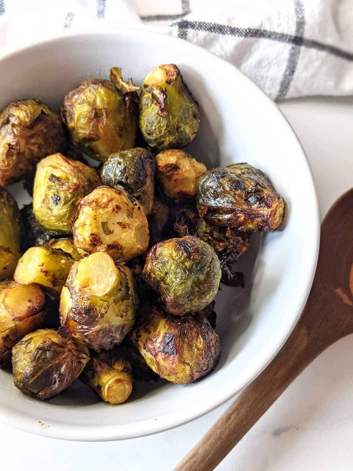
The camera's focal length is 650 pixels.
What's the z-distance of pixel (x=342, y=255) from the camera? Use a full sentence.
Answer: The depth at pixel (x=342, y=255) is 310 mm.
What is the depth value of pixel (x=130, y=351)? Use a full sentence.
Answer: Seen from the camera, pixel (x=130, y=351) lies at a depth of 273 mm.
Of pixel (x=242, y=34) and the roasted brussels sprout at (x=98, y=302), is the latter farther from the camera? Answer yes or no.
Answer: No.
